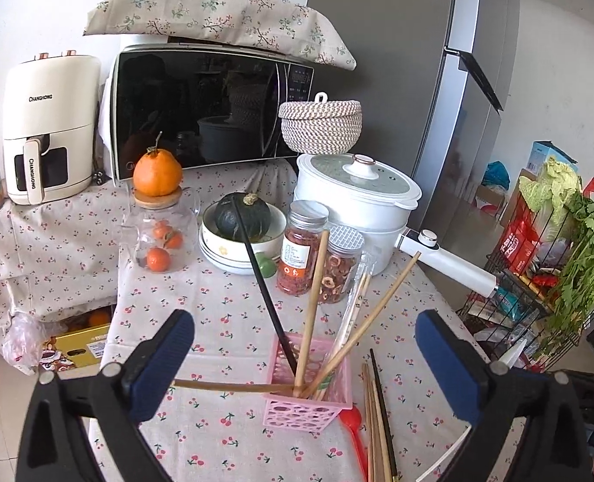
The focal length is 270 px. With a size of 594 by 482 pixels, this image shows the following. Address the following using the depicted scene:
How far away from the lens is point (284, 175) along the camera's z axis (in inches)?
29.07

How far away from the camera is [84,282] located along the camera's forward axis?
45.0 centimetres

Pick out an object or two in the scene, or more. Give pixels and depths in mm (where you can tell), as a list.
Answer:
- spice jars (300, 248): 383 mm
- cream air fryer (47, 127)

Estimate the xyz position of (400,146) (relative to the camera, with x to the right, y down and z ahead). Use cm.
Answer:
(27.0, -24.8, 63.2)

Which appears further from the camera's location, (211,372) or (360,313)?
(360,313)

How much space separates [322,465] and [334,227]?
32.7cm

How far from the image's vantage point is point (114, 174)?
0.412 m

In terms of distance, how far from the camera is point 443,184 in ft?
2.069

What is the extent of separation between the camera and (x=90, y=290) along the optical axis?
0.456m

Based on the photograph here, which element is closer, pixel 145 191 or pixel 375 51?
pixel 145 191

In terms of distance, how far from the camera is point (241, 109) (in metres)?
0.508

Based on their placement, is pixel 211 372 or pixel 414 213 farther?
pixel 414 213

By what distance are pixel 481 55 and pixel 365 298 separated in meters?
0.688

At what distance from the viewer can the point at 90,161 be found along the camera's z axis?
421mm

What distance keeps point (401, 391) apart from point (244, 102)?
23.39 inches

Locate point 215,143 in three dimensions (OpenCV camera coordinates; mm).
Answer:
(-173, -205, 518)

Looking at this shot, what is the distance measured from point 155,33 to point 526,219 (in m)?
0.746

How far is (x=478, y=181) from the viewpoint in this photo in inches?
41.63
